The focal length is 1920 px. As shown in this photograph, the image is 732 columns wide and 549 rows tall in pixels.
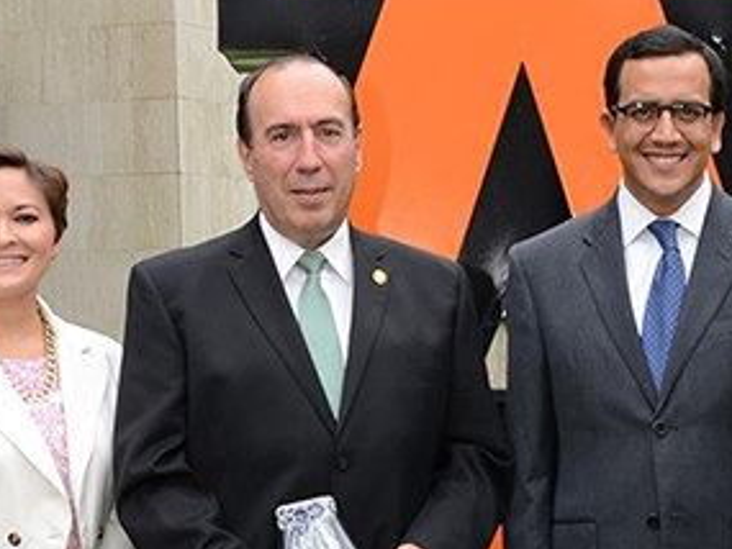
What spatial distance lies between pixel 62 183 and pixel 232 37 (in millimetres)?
1143

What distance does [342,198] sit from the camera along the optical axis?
327 cm

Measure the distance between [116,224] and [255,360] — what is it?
11.3 metres

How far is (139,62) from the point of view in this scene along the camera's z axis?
14.3 metres

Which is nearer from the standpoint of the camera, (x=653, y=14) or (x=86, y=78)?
(x=653, y=14)

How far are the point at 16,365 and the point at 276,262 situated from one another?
50 centimetres

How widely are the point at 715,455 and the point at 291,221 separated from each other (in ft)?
2.70

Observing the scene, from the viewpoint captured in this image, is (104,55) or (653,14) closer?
(653,14)

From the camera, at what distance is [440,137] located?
4.46 m

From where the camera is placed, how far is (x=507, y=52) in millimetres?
4446

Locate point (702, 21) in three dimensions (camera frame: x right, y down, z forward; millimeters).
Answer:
(779, -586, 4402)

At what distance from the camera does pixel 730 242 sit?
3332 mm

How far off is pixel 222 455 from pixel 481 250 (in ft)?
4.38

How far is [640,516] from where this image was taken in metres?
3.27

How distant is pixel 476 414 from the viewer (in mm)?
3353

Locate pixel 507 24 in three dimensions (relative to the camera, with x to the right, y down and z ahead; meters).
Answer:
(0.33, -0.58, 4.45)

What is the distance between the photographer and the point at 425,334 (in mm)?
3303

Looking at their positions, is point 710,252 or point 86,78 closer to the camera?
point 710,252

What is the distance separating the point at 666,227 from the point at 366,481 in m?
0.70

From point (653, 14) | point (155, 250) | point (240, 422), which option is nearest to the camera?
point (240, 422)

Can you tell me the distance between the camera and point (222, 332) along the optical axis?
326cm

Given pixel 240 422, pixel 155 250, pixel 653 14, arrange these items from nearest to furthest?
pixel 240 422 < pixel 653 14 < pixel 155 250

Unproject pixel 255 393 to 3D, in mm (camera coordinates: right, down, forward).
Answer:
(-184, 199, 3222)
